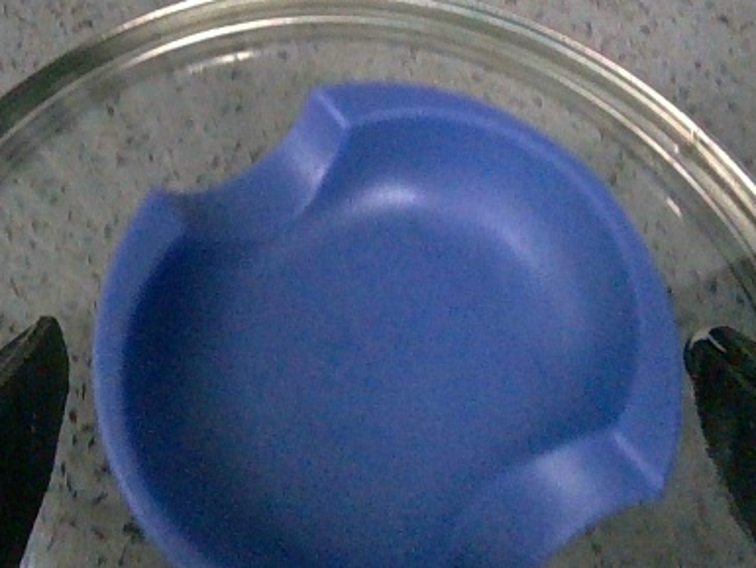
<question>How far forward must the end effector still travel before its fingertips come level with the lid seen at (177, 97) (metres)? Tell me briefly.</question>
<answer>I'd say 0.062 metres.</answer>
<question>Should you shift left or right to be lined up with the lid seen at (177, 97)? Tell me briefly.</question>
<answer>Pretty sure it's left.</answer>
